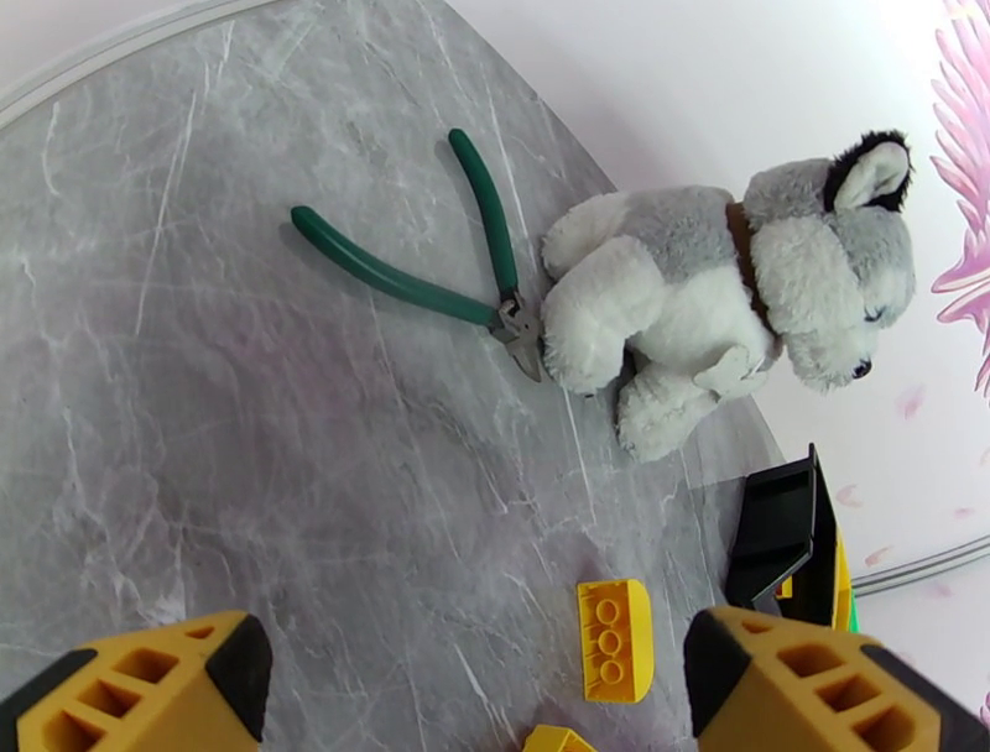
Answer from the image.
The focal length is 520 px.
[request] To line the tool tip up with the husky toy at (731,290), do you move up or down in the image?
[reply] up
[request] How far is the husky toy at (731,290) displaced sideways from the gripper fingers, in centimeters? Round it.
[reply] right 12 cm
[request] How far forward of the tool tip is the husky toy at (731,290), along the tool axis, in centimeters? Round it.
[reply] approximately 17 cm
